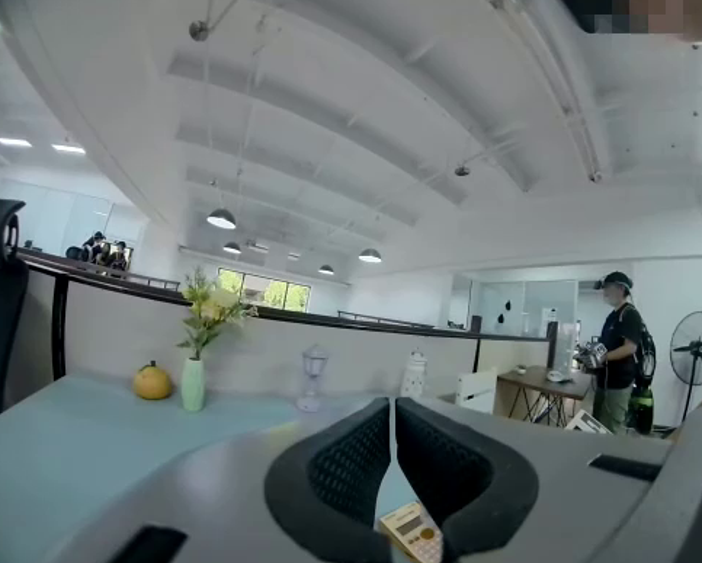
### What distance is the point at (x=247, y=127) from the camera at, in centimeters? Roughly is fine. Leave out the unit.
294

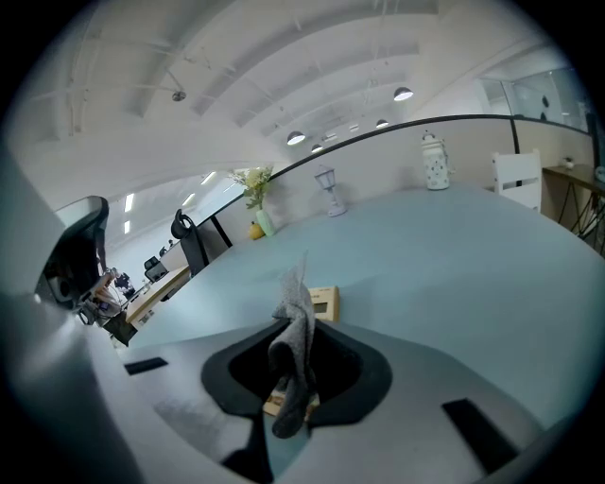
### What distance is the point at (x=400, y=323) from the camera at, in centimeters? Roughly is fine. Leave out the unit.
11

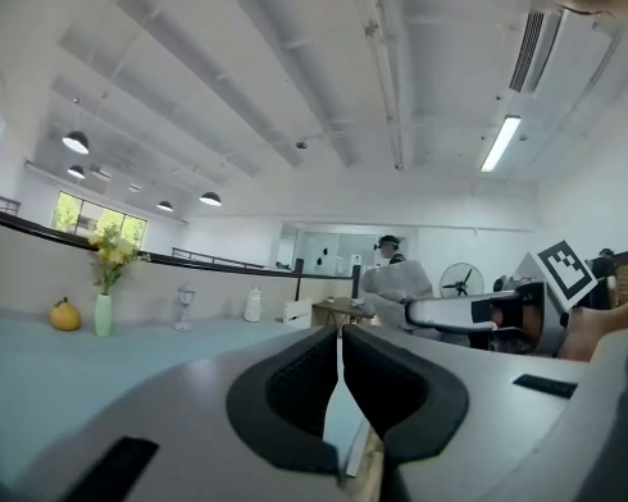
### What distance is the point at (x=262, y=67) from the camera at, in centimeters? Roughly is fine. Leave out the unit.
201

